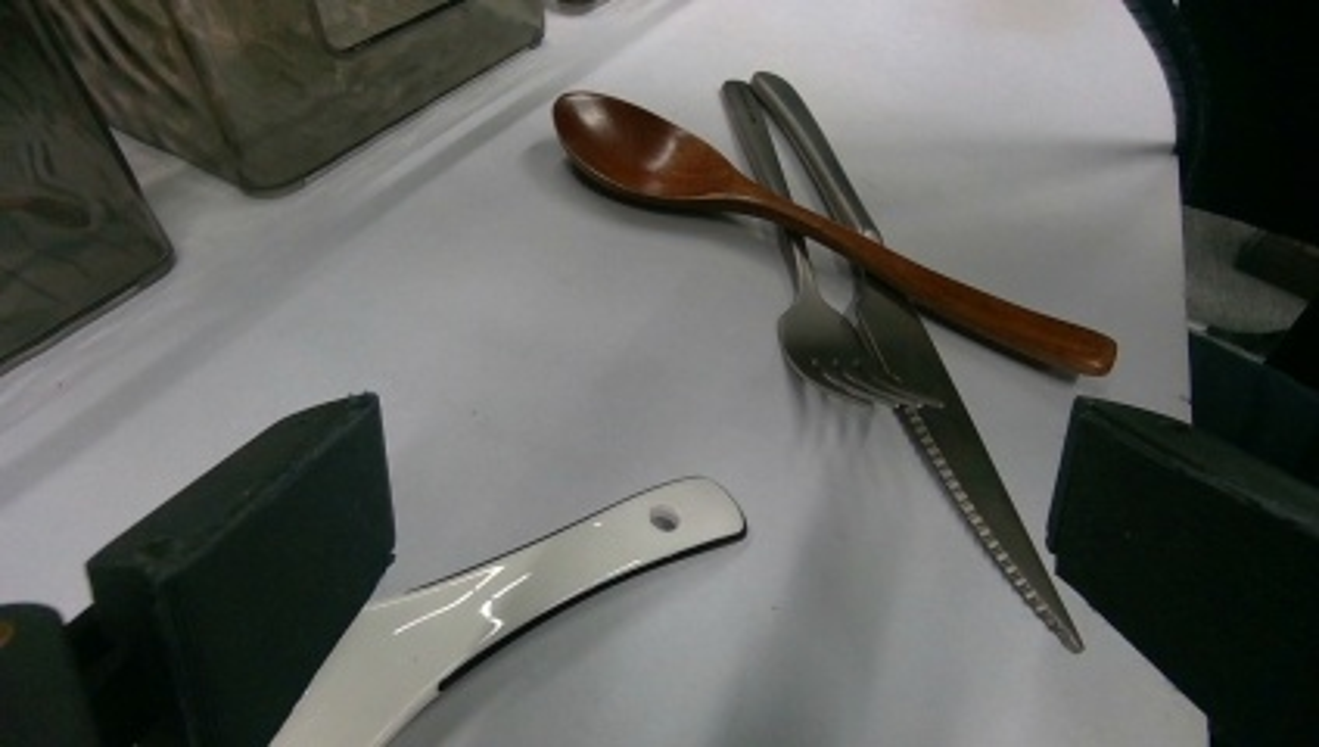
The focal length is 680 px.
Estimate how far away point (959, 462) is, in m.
0.162
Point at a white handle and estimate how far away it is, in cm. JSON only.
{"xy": [418, 633], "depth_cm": 12.7}
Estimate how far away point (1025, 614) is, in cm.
14.2
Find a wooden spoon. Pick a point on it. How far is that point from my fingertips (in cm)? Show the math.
Where the fingertips would meet: at (717, 418), depth ~ 11.4 cm
Wooden spoon: at (629, 147), depth ~ 21.8 cm
Ahead = object depth - fingertip depth = 21.8 - 11.4 = 10.4 cm
Right of the fingertips ~ -1.9 cm
Down from the fingertips ~ -8.0 cm
Straight-line distance = sqrt(ahead**2 + right**2 + down**2) = sqrt(10.4**2 + (-1.9)**2 + (-8.0)**2) = 13.3 cm
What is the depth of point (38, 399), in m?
0.152
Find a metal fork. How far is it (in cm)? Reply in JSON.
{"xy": [832, 359], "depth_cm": 17.9}
